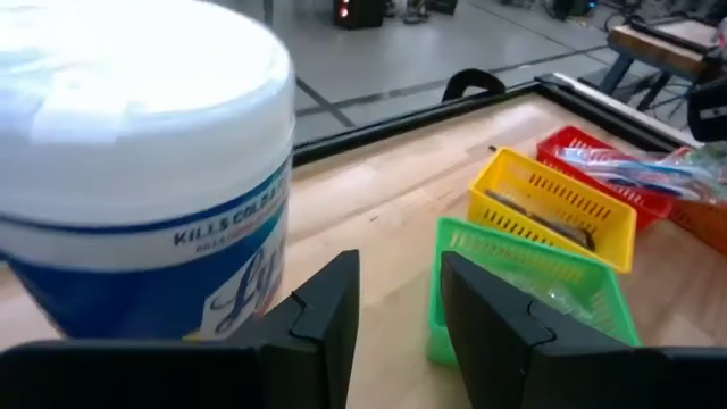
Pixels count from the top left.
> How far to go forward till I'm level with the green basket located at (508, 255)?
approx. 18.9 cm
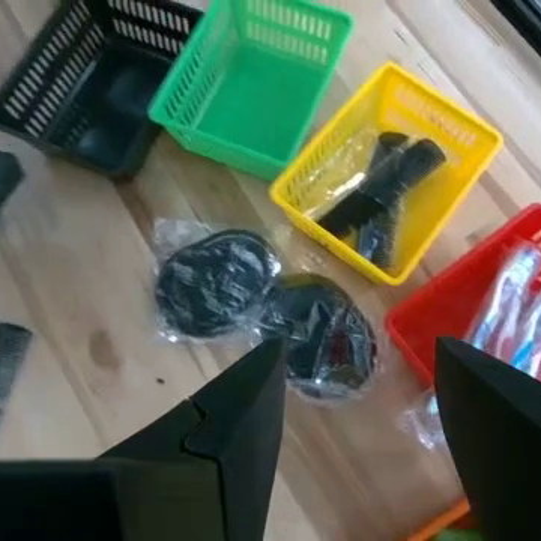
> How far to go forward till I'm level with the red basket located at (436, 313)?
approx. 24.6 cm
